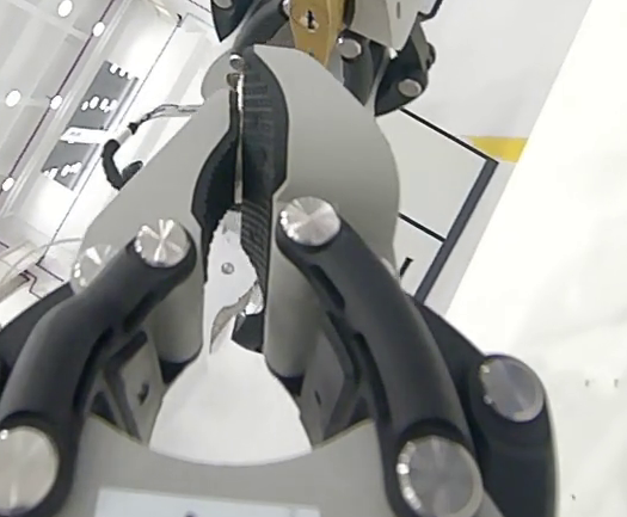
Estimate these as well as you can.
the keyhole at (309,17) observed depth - 16.5 cm.
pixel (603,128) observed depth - 47.2 cm.
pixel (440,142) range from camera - 231.6 cm.
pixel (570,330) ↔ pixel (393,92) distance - 26.8 cm.
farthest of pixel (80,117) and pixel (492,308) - Pixel (80,117).
